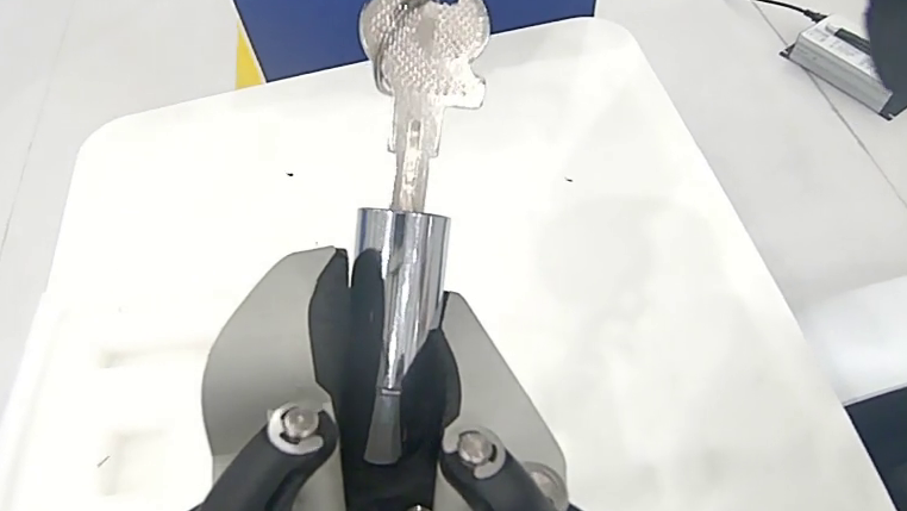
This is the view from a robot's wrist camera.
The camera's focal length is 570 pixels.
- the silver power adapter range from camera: 124.2 centimetres
